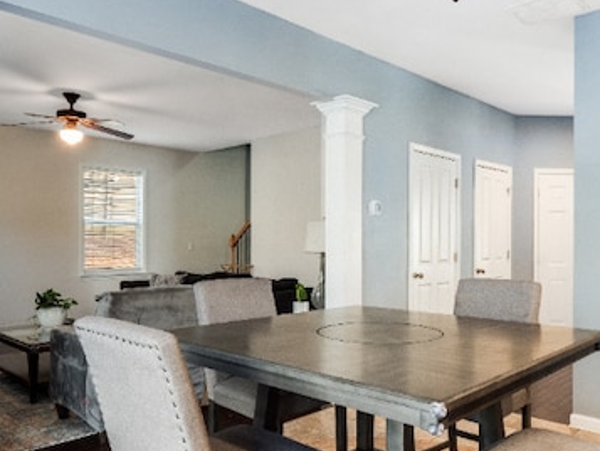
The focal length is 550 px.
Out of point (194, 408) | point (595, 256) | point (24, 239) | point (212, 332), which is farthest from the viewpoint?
point (24, 239)

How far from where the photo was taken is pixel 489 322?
2.28m

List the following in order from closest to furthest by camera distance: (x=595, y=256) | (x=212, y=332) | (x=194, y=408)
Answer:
(x=194, y=408)
(x=212, y=332)
(x=595, y=256)

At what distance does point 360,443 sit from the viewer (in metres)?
2.35

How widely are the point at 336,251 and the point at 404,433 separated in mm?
2627

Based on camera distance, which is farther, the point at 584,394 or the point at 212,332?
the point at 584,394

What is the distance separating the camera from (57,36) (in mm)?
3854

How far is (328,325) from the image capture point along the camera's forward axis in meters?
2.25

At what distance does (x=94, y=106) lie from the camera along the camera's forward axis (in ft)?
19.4

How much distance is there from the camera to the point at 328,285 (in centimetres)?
402

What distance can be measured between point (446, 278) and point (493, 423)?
3.11 metres

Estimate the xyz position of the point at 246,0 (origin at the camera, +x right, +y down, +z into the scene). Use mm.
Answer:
(-311, -1315, 3239)

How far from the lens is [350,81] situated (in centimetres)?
398

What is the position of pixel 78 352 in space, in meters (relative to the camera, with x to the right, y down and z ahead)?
(-1.35, 0.78, 3.41)

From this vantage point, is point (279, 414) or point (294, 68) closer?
point (279, 414)

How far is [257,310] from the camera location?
276 cm

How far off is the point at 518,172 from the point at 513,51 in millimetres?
2435

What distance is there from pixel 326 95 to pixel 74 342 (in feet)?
7.57

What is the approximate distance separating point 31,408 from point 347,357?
10.3ft

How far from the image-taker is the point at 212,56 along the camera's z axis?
10.2 ft

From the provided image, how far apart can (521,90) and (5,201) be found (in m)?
6.04

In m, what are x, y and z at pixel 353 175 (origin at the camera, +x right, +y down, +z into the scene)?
(0.40, -0.36, 4.00)
